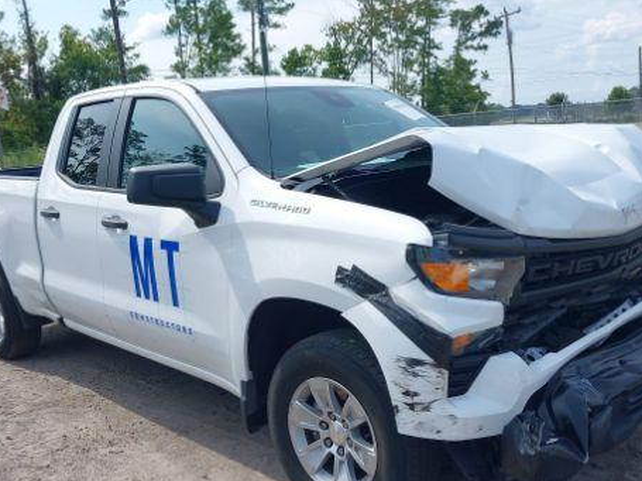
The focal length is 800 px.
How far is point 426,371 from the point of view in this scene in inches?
116

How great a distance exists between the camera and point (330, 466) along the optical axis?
3567mm

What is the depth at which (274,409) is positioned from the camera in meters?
3.65

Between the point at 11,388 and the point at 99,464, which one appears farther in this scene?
the point at 11,388

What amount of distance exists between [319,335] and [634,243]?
4.74 ft

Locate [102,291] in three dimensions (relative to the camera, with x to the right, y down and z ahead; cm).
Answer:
(-132, 31, 485)

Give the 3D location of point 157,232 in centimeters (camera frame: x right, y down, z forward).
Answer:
(-86, -4, 426)

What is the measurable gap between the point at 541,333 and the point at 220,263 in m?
1.52

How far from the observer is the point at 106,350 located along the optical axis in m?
6.59

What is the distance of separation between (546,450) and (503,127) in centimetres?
165

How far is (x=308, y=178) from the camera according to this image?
365 centimetres

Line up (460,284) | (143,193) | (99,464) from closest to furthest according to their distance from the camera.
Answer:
(460,284) → (143,193) → (99,464)

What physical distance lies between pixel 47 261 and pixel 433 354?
11.2 feet

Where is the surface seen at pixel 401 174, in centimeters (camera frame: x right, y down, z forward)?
(40, -32, 396)

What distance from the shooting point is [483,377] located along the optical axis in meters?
2.96

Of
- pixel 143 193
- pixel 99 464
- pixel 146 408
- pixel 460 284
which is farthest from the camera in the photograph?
pixel 146 408

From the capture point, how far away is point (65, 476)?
427 cm

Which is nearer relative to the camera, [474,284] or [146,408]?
[474,284]

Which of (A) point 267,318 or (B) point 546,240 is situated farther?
(A) point 267,318

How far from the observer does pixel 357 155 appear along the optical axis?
11.2ft

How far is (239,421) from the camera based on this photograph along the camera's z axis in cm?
484

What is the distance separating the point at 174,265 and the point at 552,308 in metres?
1.93

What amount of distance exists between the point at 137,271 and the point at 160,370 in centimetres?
164
